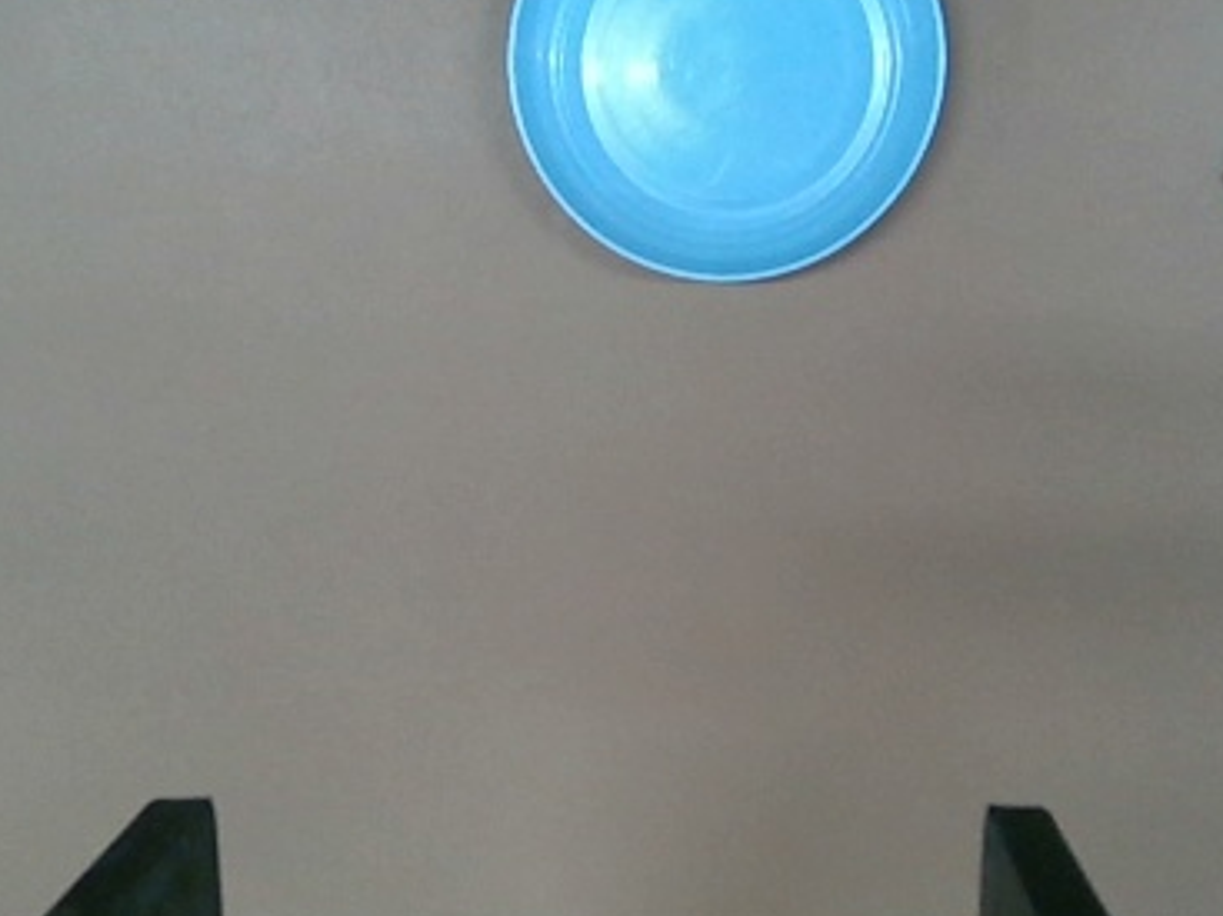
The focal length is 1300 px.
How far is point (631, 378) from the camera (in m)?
0.636
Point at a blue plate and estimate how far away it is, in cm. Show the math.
Position in the image: (724, 51)
Edge pixels: (511, 58), (944, 58)
Apparent span = 944 - 511 = 433 px
Physical span ≈ 19.9 cm
Depth = focal length × physical span / apparent span = 1300 × 19.9 / 433 = 59.7 cm
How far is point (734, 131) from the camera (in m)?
0.612
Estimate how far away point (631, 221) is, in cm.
61.2
